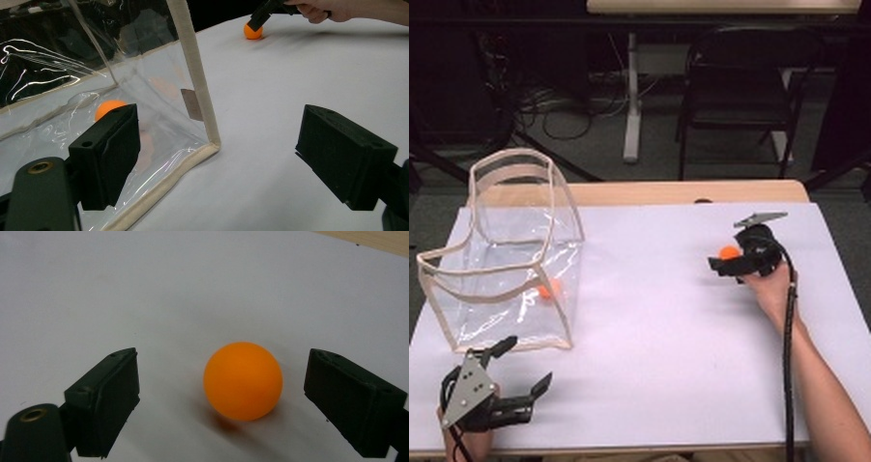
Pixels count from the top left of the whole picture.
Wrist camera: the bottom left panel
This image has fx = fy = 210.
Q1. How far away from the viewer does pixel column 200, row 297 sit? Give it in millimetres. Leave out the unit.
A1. 159

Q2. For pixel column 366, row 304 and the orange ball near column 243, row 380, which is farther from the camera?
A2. pixel column 366, row 304

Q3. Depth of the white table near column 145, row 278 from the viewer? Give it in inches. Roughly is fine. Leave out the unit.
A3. 7

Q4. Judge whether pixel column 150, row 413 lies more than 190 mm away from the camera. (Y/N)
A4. N.

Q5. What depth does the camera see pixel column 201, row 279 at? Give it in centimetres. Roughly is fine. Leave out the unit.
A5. 17

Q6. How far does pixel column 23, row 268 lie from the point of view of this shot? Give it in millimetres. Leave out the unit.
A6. 186

